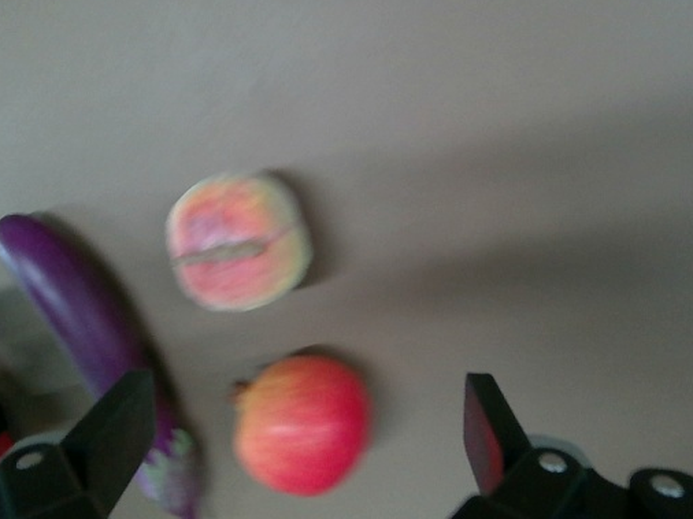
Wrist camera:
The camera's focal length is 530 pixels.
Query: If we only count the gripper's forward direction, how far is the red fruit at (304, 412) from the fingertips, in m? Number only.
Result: 0.114
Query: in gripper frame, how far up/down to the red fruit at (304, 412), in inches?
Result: 2.9 down
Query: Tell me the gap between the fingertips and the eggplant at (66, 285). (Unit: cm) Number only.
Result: 22.6
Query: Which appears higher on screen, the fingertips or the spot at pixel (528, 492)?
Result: the fingertips
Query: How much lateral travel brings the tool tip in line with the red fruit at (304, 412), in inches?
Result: 0.5 to the left
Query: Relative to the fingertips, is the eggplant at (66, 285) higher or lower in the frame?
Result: higher
